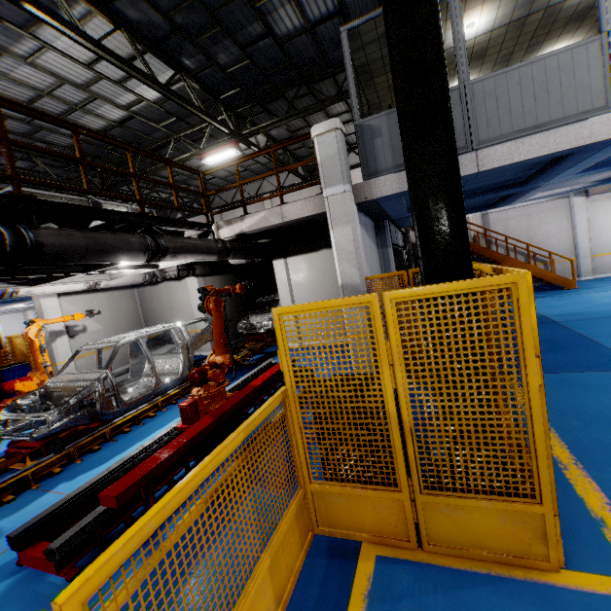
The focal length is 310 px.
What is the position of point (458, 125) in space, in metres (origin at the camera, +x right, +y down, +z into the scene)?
(2.82, -3.31, 5.72)

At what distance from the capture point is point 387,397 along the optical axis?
258cm

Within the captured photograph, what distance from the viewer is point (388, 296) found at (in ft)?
8.06

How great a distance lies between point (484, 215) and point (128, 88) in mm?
16032

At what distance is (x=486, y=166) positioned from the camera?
5.63m

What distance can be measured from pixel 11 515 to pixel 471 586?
18.5 ft

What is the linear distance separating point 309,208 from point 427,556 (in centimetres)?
612

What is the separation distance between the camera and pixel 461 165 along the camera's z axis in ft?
18.9

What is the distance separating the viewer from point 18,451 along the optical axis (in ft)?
17.5

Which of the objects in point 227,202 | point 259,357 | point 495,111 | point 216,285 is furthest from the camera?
point 227,202

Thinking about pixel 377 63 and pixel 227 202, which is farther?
pixel 227 202

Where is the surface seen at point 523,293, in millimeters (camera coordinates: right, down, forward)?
(1494, -84, 2131)

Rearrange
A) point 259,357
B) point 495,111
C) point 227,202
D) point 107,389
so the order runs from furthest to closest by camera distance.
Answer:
point 227,202 → point 259,357 → point 107,389 → point 495,111

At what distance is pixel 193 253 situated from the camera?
250 inches

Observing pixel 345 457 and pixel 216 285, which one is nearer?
pixel 345 457

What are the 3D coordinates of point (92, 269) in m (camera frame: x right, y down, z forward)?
(-4.62, -0.80, 6.76)

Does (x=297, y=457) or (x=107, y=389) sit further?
(x=107, y=389)

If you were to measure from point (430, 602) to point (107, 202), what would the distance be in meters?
16.2

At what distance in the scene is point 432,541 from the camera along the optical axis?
2.66 meters

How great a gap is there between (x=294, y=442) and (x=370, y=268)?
6.01 m

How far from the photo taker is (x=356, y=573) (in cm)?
259

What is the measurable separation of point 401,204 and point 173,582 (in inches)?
309

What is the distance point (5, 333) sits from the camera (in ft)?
74.1
